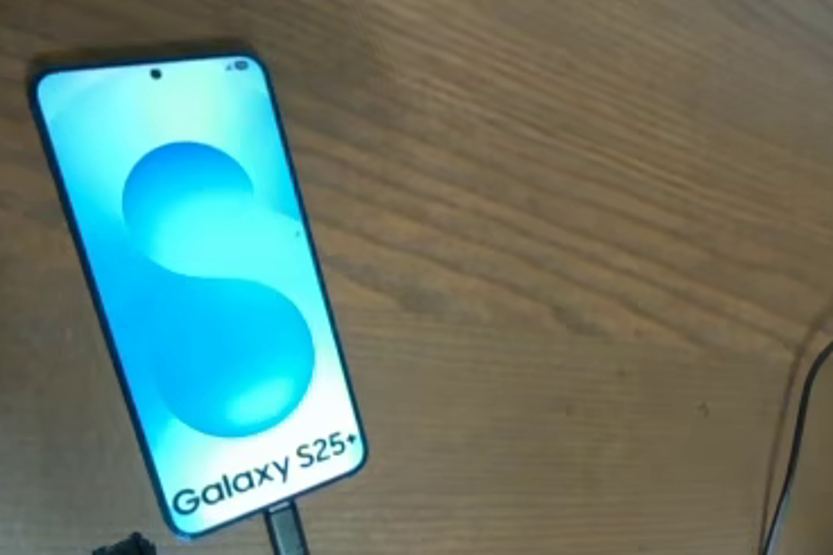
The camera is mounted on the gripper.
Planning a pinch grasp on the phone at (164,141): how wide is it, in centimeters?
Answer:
Something like 7.3 cm.
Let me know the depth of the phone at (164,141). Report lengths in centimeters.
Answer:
Somewhere near 23.8 cm.
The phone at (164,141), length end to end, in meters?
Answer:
Probably 0.154 m.
